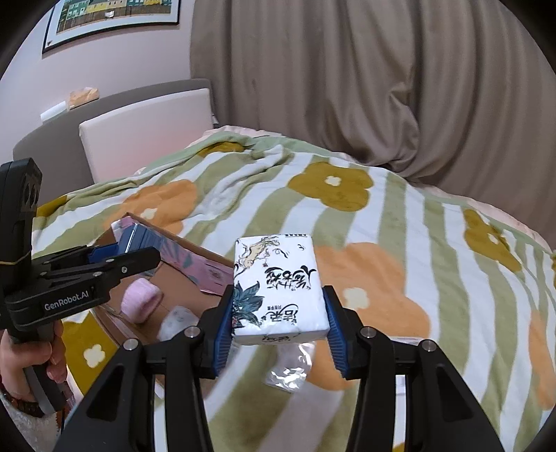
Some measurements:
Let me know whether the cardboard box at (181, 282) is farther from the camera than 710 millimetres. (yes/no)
no

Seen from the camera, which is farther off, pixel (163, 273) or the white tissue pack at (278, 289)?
That's pixel (163, 273).

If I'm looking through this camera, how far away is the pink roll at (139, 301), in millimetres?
It's 283 millimetres away.

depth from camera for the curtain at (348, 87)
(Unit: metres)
Estimated at 0.648 metres.

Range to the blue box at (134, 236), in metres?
Roughly 0.324 metres from the viewpoint.

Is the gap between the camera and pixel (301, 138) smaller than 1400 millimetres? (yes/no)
yes

